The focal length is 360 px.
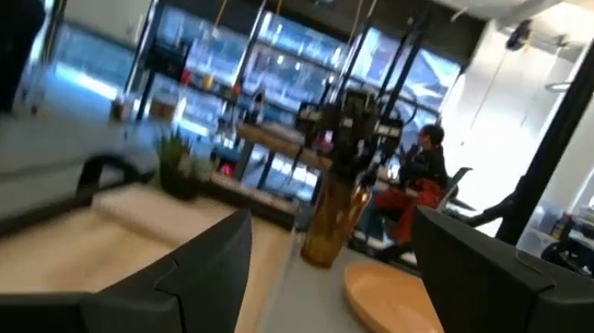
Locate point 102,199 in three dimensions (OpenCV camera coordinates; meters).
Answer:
(-0.307, 0.052, 0.557)

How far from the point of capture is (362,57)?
16.500 feet

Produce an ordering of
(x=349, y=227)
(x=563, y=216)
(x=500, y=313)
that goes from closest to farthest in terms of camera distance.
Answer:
(x=500, y=313)
(x=349, y=227)
(x=563, y=216)

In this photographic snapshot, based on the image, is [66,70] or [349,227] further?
[66,70]

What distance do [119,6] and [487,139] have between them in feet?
17.679

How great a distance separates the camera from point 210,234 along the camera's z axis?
8.6 centimetres

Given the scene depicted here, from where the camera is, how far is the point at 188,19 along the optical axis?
16.079 feet

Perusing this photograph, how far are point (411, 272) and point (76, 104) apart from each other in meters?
5.156

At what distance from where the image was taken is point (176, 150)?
0.691 m

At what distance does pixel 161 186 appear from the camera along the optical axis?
2.337ft

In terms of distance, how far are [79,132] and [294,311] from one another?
409.2 cm

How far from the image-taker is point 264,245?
660 millimetres

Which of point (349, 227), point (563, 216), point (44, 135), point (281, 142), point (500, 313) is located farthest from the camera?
point (563, 216)

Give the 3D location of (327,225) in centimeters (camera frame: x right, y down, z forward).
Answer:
(5.6, 10.9, 65.4)

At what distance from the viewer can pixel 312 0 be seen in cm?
494.8

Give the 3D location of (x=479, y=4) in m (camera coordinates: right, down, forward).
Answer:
(2.448, -2.169, 4.674)

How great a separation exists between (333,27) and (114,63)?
3144mm

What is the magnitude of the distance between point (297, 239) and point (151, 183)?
0.311m

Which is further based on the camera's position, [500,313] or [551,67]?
[551,67]

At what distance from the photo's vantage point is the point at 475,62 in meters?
4.784

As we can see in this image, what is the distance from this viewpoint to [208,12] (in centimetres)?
498.4

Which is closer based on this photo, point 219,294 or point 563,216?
point 219,294

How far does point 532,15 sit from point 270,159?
3.545m
